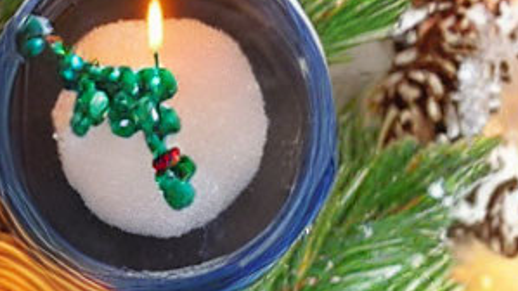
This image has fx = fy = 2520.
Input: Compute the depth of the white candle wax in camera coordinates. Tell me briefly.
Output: The white candle wax sits 637 mm from the camera.
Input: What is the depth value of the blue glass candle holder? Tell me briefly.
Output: The camera is separated from the blue glass candle holder by 637 mm.
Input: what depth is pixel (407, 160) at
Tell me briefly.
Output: The camera is separated from pixel (407, 160) by 682 mm.
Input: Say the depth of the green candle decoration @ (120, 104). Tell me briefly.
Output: The depth of the green candle decoration @ (120, 104) is 598 mm.
